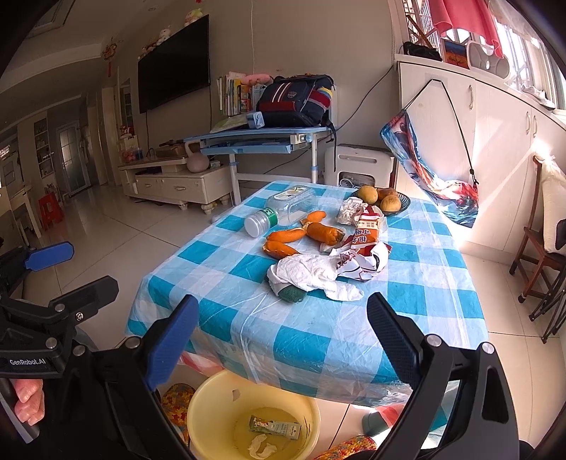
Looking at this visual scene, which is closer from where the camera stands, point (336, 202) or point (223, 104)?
point (336, 202)

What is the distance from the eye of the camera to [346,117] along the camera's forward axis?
111.0 centimetres

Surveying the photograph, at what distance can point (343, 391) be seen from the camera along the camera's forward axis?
20.2 centimetres

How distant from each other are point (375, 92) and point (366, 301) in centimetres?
121.7

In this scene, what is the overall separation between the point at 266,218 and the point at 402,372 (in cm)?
32.6

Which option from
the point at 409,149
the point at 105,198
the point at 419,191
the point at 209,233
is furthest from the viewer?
the point at 105,198

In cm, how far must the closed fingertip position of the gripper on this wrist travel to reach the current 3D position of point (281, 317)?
11.3

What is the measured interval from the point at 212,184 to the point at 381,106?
119.4 centimetres

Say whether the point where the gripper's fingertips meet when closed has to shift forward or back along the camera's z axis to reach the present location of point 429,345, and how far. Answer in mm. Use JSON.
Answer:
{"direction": "back", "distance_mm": 69}

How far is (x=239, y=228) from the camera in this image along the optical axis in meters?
0.42

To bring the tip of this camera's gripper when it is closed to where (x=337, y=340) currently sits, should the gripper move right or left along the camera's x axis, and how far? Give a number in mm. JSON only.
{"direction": "right", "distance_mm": 53}

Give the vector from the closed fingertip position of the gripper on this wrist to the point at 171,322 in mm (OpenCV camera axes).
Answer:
(-50, 0, -49)

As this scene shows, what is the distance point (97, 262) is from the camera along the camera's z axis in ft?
3.47

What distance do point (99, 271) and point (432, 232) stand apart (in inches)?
61.66

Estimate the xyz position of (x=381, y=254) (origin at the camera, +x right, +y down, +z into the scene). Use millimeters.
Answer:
(124, 22, 255)

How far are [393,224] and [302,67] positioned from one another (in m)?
1.22

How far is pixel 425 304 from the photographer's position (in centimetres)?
21.9

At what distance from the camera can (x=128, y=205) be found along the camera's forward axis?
75.26 inches

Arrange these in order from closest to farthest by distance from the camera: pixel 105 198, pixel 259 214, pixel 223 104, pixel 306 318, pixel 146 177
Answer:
pixel 306 318 → pixel 259 214 → pixel 223 104 → pixel 146 177 → pixel 105 198

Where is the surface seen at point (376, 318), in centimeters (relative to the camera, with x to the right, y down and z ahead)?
(4.6, 4.0, 9.5)

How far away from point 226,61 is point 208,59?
17.5 centimetres

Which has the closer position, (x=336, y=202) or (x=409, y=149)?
(x=336, y=202)

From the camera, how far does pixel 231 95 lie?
1153 millimetres

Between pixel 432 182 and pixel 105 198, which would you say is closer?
pixel 432 182

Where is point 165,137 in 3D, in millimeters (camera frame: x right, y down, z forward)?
(-1243, -1054, 1871)

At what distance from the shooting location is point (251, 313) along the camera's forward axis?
0.23 meters

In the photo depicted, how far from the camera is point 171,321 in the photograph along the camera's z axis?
0.08 meters
